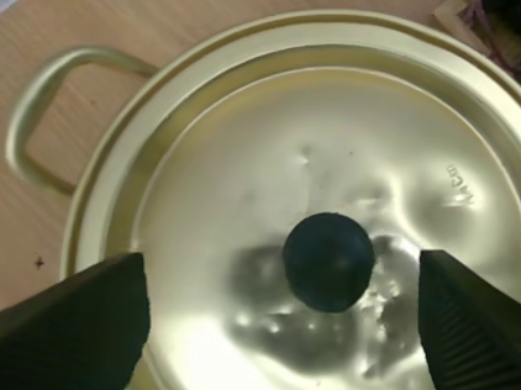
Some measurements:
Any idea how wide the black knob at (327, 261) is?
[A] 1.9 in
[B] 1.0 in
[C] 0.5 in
B
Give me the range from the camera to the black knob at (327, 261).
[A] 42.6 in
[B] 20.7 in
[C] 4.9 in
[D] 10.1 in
C
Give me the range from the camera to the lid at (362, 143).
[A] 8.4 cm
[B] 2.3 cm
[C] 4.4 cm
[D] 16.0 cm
D
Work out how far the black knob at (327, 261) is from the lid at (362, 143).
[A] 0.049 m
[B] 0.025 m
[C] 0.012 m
A
